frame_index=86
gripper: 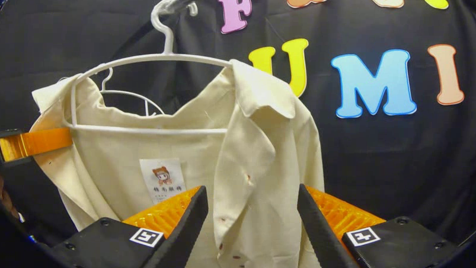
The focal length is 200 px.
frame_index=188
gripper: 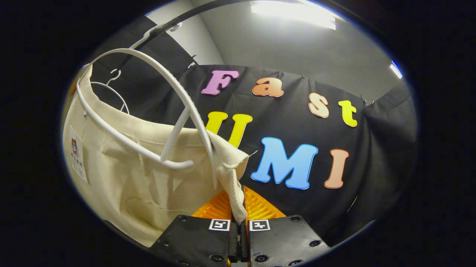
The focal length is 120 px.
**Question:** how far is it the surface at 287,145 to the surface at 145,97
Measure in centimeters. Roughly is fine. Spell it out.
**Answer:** One hundred forty-one centimetres

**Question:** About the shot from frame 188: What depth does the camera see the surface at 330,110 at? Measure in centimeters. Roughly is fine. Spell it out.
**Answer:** Sixty-eight centimetres

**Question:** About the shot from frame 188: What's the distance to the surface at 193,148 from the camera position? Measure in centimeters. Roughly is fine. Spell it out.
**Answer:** Fourteen centimetres

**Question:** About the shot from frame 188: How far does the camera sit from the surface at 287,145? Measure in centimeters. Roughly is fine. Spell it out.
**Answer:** Sixty-five centimetres

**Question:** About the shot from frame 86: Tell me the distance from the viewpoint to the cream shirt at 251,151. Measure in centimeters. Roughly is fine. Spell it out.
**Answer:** Twenty centimetres

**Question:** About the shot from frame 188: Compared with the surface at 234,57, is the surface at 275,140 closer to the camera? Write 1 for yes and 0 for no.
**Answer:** 1

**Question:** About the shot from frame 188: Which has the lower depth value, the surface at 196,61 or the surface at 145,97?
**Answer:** The surface at 145,97

